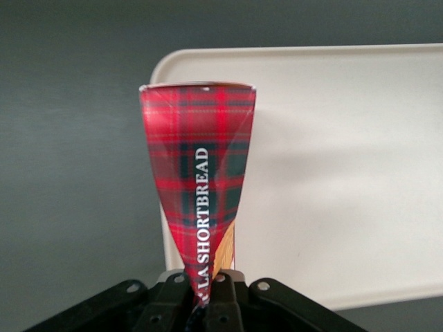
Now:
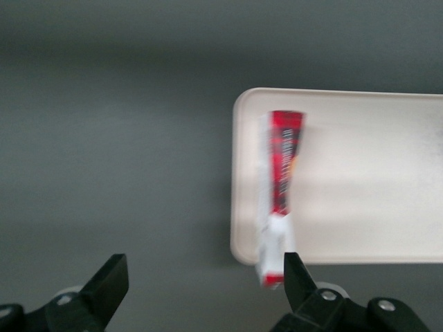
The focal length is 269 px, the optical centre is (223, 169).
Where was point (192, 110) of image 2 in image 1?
[81, 95]
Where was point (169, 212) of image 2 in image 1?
[66, 263]
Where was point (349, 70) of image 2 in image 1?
[332, 13]
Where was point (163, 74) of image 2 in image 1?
[21, 36]
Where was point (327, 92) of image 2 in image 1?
[300, 50]
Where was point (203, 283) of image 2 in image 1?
out of view
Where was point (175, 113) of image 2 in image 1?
[53, 102]
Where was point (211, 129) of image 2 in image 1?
[118, 125]
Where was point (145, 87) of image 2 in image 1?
out of view
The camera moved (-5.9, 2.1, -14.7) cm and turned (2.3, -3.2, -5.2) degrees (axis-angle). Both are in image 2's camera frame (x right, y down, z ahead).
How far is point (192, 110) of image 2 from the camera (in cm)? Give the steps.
Match in image 1: (81, 95)
Lens distortion: small
With the camera's turn undone = (81, 95) rotated by (-2.3, 3.2, 5.2) degrees = (108, 97)
Shift in x = 108 - 192 = -84 px
Pixels from centre = 108 - 223 = -115 px
Depth = (focal length * move right - pixels from centre * move ahead) / shift = (269 * (-5.9) - (-115) * (-14.7)) / (-84) = (-1587.1 - 1690.5) / (-84) = -3277.6 / (-84) = 39.0 cm
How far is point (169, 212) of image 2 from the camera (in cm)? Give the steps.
Match in image 1: (66, 263)
Lens distortion: small
With the camera's turn undone = (66, 263) rotated by (-2.3, 3.2, 5.2) degrees = (75, 258)
Shift in x = 75 - 169 = -94 px
Pixels from centre = 75 - 223 = -148 px
Depth = (focal length * move right - pixels from centre * move ahead) / shift = (269 * (-5.9) - (-148) * (-14.7)) / (-94) = (-1587.1 - 2175.6) / (-94) = -3762.7 / (-94) = 40.0 cm
